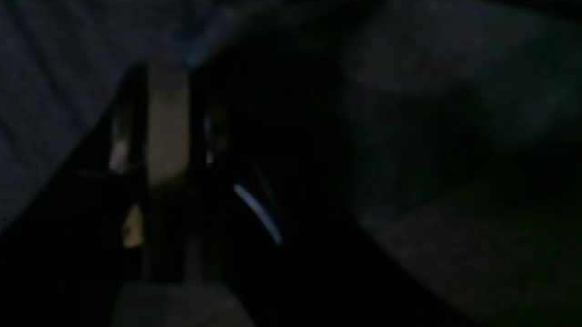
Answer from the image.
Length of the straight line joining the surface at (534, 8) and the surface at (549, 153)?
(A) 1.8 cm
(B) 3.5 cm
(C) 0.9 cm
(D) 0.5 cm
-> (B)
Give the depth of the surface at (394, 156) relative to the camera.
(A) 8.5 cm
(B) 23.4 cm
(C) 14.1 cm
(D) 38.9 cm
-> (C)
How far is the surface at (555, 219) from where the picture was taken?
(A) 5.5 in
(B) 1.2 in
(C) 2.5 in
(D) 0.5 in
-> (A)
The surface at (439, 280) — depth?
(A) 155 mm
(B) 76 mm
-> (A)
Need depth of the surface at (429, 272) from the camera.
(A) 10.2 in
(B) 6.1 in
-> (B)
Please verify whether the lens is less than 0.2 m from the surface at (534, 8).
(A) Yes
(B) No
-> (A)
